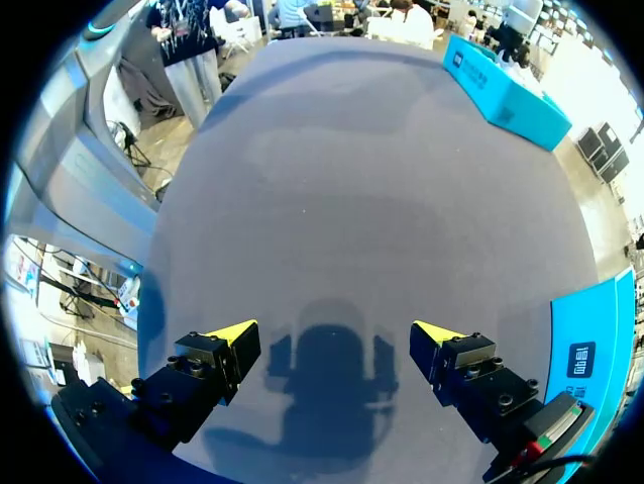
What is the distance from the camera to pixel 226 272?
0.760 feet

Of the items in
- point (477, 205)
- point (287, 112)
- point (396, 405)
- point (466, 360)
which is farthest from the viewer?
point (287, 112)

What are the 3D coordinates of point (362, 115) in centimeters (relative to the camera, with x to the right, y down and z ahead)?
(6.8, -22.2, 32.0)

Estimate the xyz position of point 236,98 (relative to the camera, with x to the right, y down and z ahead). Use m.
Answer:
(-0.201, -0.329, 0.378)

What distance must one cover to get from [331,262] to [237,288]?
111 mm

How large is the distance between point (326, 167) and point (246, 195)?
0.114 m

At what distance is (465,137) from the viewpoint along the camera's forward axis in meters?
0.299

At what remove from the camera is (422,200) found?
0.824ft

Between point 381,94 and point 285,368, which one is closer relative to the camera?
point 285,368

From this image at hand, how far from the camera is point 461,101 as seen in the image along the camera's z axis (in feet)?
1.158

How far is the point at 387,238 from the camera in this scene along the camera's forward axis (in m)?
0.235

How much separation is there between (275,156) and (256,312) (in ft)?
0.714

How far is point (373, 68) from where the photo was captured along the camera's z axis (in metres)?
0.408

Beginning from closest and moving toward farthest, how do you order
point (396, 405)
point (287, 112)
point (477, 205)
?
1. point (396, 405)
2. point (477, 205)
3. point (287, 112)

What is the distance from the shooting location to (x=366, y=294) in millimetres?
214

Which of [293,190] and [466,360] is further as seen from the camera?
[293,190]

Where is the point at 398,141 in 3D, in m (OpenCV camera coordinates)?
(0.117, -0.159, 0.293)

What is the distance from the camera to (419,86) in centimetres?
37.0

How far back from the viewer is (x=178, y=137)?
155.3cm

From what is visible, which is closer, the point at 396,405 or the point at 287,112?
the point at 396,405

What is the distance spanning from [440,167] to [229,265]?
323 millimetres

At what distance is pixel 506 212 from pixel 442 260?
163 millimetres

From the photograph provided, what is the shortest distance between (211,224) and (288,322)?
0.162 meters
